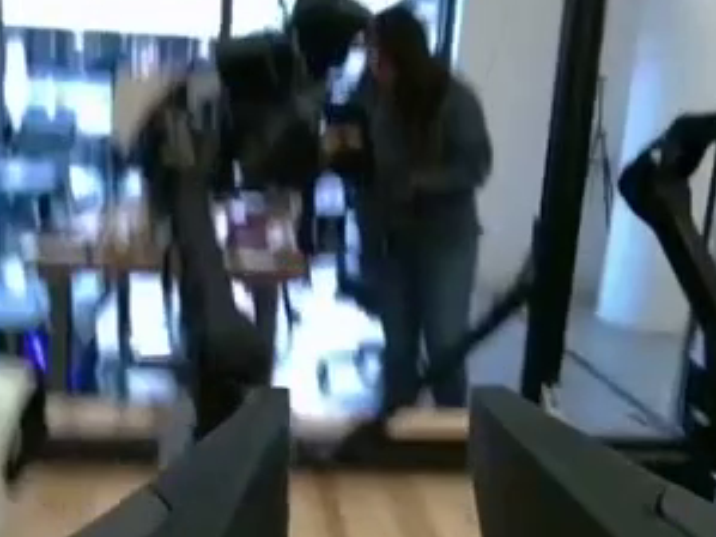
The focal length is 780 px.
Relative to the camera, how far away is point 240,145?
1.958ft

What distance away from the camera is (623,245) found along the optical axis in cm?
422.8

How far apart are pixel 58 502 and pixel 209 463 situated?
761 mm

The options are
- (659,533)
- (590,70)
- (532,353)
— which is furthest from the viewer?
(532,353)

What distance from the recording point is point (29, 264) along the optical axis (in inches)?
80.92

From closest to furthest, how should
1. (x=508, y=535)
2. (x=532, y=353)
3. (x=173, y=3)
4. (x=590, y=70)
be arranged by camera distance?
(x=508, y=535)
(x=590, y=70)
(x=532, y=353)
(x=173, y=3)

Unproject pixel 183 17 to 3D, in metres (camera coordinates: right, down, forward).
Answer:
(-0.936, -1.331, 4.119)

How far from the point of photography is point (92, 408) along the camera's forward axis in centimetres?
96.5

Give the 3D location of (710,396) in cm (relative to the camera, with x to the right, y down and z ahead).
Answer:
(42.0, 15.4, 94.6)

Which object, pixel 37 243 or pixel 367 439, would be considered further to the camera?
pixel 37 243

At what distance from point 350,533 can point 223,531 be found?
0.722 m

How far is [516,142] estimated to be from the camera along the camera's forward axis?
429.4 centimetres

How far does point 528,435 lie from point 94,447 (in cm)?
83.7

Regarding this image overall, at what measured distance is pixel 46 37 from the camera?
4.065m

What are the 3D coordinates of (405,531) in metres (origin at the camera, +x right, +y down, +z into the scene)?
(0.046, 0.257, 0.757)

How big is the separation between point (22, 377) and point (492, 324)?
0.500m

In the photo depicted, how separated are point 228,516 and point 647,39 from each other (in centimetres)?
438.8

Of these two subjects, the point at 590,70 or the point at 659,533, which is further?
the point at 590,70

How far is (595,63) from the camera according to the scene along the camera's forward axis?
0.804 m

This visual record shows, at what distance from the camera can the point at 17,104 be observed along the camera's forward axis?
13.363 ft

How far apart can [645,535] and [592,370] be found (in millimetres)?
3909

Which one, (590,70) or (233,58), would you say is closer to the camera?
(233,58)

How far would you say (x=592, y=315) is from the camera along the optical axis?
449.5cm
